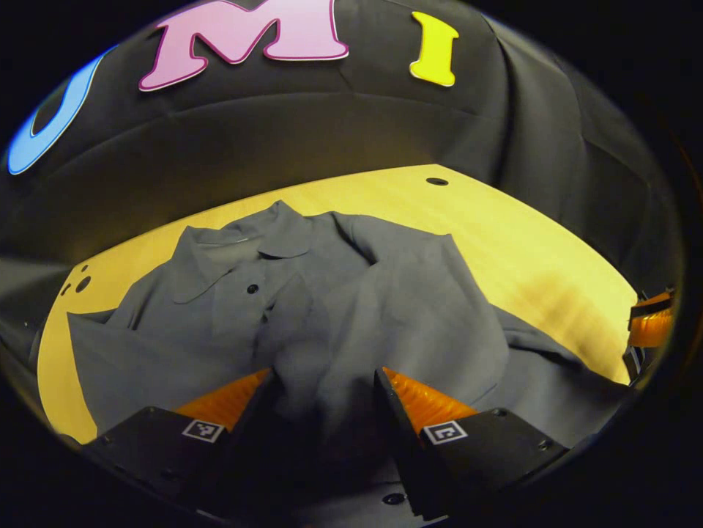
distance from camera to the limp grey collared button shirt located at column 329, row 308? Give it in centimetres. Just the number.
21.1
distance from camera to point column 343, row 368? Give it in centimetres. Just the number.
15.6
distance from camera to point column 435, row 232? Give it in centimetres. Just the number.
32.2
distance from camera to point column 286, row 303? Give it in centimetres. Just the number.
20.4
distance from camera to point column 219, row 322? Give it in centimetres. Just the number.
20.4
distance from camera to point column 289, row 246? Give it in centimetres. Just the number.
29.0
